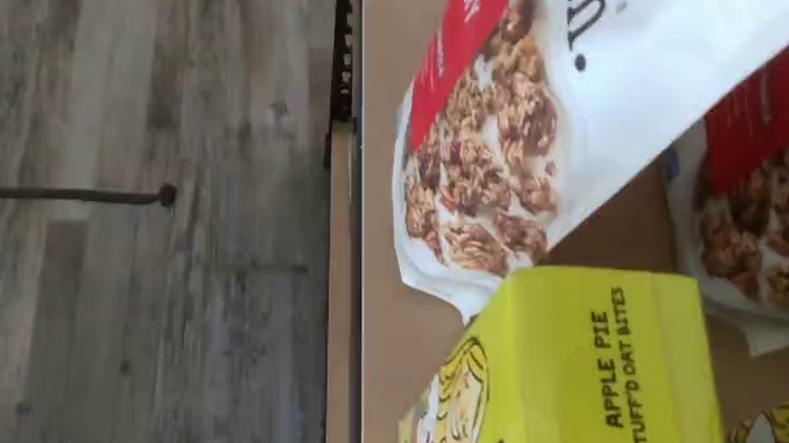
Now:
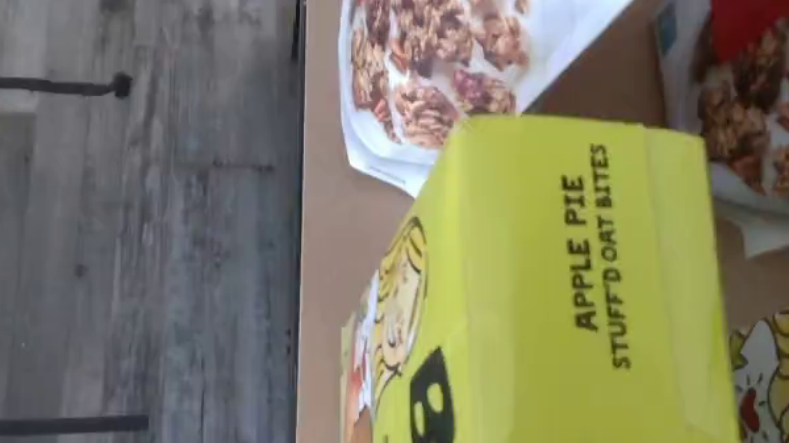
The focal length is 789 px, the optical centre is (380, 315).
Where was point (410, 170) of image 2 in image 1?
[456, 287]
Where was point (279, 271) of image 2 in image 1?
[313, 364]
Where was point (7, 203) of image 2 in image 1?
[59, 304]
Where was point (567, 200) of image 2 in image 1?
[596, 329]
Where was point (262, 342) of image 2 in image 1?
[296, 433]
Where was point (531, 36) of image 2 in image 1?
[559, 192]
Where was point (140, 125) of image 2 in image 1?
[183, 231]
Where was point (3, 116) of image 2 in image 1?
[56, 225]
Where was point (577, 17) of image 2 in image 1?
[595, 181]
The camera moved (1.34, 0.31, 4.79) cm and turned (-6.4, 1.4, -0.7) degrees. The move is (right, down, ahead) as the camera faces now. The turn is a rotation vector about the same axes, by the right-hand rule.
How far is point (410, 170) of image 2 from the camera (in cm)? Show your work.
Same point in image 1: (456, 287)
Lens distortion: small
Without the rotation = (456, 287) rotated by (6.4, -1.4, 0.7) degrees = (438, 199)
Disparity in y = 199 - 170 = 29 px
Pixels from centre = 199 - 315 = -116 px
Depth = (focal length * move down - pixels from centre * move ahead) / disparity = (789 * 0.31 - (-116) * 4.79) / 29 = (244.59 - (-555.64)) / 29 = 800.23 / 29 = 27.6 cm
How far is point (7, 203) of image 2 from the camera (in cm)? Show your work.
Same point in image 1: (59, 304)
Lens distortion: small
Without the rotation = (59, 304) rotated by (6.4, -1.4, 0.7) degrees = (34, 211)
Disparity in x = 34 - 7 = 27 px
Pixels from centre = 34 - 380 = -346 px
Depth = (focal length * move right - pixels from centre * move ahead) / disparity = (789 * 1.34 - (-346) * 4.79) / 27 = (1057.26 - (-1657.34)) / 27 = 2714.6 / 27 = 100.5 cm
